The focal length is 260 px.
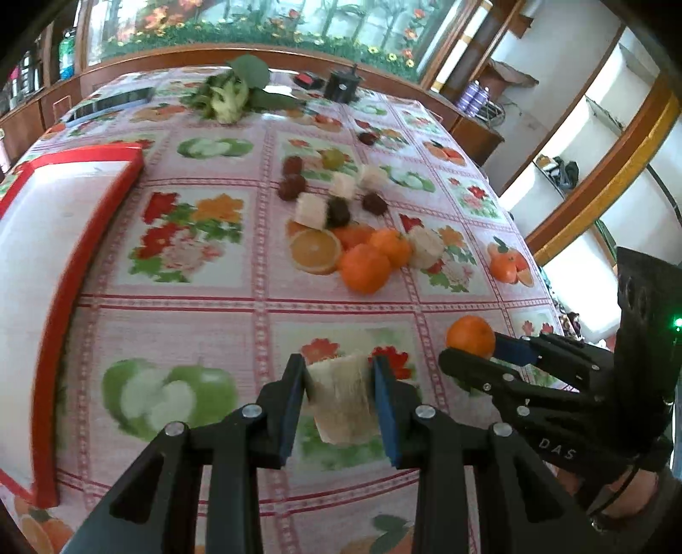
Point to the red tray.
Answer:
[64,239]

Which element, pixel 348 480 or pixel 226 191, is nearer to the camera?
pixel 348 480

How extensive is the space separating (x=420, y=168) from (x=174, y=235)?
33.2 centimetres

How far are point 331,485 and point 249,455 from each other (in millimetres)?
87

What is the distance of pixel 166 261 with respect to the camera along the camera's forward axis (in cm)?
15.3

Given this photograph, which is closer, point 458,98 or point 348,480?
point 348,480

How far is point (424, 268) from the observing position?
22.9 cm

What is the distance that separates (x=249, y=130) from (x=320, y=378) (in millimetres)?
298

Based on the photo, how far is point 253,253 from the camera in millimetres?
180

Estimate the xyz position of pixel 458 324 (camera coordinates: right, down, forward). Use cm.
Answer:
(7.8, 2.0, 15.5)

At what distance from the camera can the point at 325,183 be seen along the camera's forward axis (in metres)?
0.247

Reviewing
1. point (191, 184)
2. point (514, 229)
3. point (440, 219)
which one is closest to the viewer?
point (191, 184)

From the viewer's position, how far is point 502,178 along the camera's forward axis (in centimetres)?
123.8

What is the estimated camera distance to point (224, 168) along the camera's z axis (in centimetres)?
21.4

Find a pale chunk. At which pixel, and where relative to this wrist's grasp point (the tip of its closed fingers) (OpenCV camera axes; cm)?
[341, 396], offset (0.2, 0.7, -2.9)

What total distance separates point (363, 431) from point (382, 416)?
0.016m

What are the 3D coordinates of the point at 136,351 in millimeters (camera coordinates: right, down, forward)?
(-119, 34, 119)

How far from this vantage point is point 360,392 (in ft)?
0.340

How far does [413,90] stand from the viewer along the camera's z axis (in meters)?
1.003
